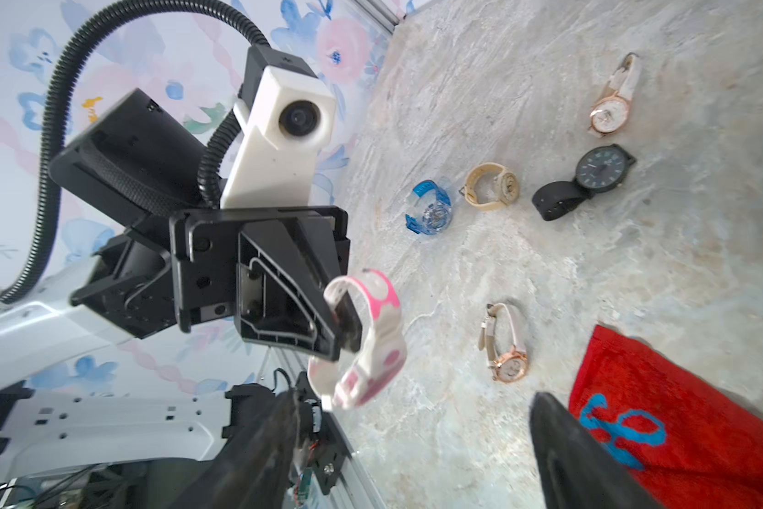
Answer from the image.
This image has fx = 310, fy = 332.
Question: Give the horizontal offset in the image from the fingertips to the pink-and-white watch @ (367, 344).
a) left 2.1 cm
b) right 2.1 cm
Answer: a) left 2.1 cm

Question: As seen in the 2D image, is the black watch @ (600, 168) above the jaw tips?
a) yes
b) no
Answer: a) yes

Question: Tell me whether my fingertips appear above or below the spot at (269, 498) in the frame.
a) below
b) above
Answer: b) above

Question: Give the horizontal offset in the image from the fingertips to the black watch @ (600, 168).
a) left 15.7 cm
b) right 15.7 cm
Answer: b) right 15.7 cm

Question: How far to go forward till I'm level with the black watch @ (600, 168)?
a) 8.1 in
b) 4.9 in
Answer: a) 8.1 in

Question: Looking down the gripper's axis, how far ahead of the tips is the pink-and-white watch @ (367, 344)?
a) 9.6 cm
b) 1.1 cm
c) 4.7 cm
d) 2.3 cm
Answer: d) 2.3 cm

